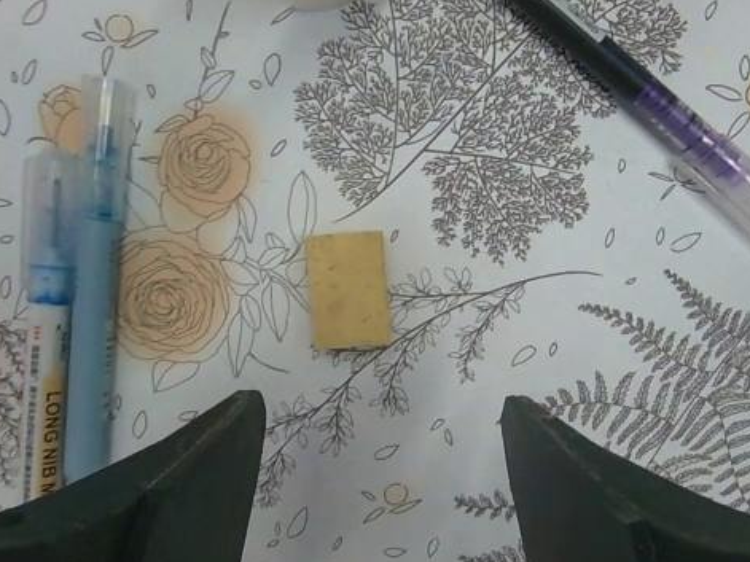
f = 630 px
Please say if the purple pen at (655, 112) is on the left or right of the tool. Right
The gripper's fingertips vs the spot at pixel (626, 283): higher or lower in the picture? Lower
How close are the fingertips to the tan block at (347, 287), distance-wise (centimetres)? ~4.0 centimetres
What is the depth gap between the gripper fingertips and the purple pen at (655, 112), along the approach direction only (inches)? ~3.1 inches
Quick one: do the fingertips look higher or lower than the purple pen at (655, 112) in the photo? Lower
